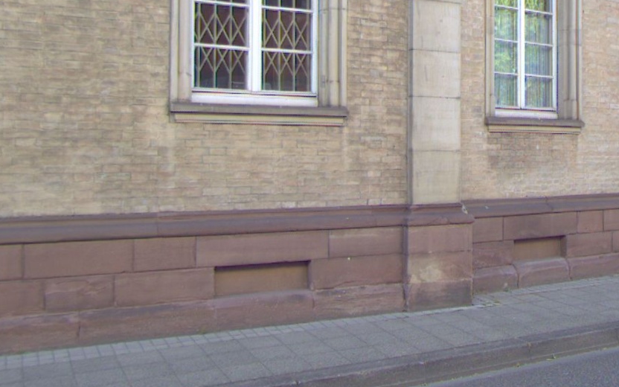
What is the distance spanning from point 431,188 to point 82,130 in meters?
3.11

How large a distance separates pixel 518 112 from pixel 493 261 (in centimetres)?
161

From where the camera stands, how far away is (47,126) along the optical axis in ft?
19.2

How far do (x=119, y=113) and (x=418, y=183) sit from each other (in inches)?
106

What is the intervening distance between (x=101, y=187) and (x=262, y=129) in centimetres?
136

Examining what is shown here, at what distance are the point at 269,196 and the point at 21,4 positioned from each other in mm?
2391

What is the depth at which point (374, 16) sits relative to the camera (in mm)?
6712

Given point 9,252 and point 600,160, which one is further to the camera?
point 600,160

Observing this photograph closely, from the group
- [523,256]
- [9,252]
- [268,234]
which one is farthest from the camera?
[523,256]

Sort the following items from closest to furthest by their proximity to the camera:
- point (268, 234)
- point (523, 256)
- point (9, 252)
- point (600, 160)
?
point (9, 252) → point (268, 234) → point (523, 256) → point (600, 160)

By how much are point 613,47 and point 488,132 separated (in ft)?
7.77

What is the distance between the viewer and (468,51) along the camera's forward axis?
751 centimetres

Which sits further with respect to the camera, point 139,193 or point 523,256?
point 523,256

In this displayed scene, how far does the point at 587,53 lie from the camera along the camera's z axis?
8.46 m

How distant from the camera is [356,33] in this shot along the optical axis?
6.67 m

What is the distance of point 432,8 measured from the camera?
6.80 metres

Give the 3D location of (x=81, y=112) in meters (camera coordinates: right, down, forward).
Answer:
(-1.73, -0.61, 5.92)

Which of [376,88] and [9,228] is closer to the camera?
[9,228]

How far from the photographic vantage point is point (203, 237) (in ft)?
20.3

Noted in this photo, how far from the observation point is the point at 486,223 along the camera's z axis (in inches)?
299

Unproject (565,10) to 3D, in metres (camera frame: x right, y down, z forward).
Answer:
(3.04, -2.08, 8.28)

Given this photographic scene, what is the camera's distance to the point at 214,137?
630 cm

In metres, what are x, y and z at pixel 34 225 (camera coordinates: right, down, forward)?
(-2.01, 0.21, 5.82)
